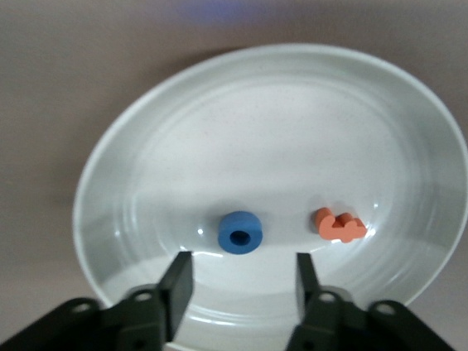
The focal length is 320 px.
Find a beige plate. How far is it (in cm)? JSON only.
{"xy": [273, 119], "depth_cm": 15.6}
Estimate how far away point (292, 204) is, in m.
0.181
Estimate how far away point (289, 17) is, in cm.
13.8
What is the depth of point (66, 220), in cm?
17.2
